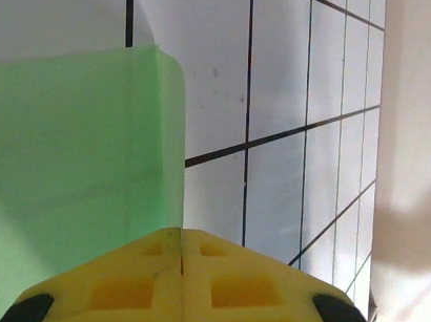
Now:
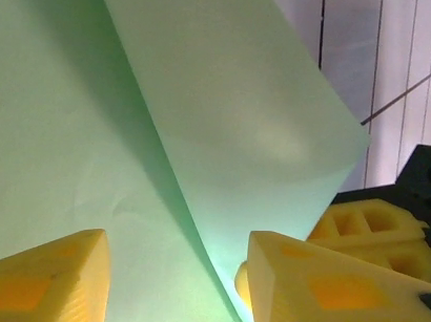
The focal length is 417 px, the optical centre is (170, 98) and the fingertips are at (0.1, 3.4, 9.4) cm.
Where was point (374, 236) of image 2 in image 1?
out of view
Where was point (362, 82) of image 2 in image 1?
[287, 225]
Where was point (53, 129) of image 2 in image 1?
out of view
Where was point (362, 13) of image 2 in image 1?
[285, 166]
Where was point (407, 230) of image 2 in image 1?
out of view
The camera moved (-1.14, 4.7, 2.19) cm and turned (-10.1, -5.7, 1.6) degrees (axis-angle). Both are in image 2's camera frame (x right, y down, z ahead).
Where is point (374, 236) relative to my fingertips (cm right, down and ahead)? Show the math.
Same point in image 1: out of view, so can't triangulate
Depth by eye ≈ 14.2 cm
Right of the camera = (x - centre x) · depth / focal length = (374 - 170) · 14.2 / 417 = 6.9 cm
Down from the camera = (y - centre y) · depth / focal length = (236 - 98) · 14.2 / 417 = 4.7 cm
From the fingertips = (right, down, depth) - fingertips = (6.9, 4.7, 14.2) - (0.1, 3.4, 9.4) = (6.8, 1.3, 4.8) cm
Between the fingers? no
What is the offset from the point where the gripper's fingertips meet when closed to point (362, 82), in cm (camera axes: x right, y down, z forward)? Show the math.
Same point in image 1: (287, 225)
Lens distortion: small
Corrected for the turn = (287, 225) rotated by (10.1, 5.7, -1.6) degrees = (331, 147)
Shift in y = 147 - 82 = 65 px
Pixels from centre = 147 - 98 = 49 px
Depth = (focal length · move down - pixels from centre · move ahead) / shift = (417 · 4.7 - 49 · 2.19) / 65 = (1959.9 - 107.31) / 65 = 1852.59 / 65 = 28.5 cm
Right of the camera = (x - centre x) · depth / focal length = (362 - 170) · 28.5 / 417 = 13.1 cm
Down from the camera = (y - centre y) · depth / focal length = (82 - 98) · 28.5 / 417 = -1.1 cm
From the fingertips = (right, down, depth) - fingertips = (13.1, -1.1, 28.5) - (0.1, 3.4, 9.4) = (13.0, -4.5, 19.1) cm
Between the fingers? no
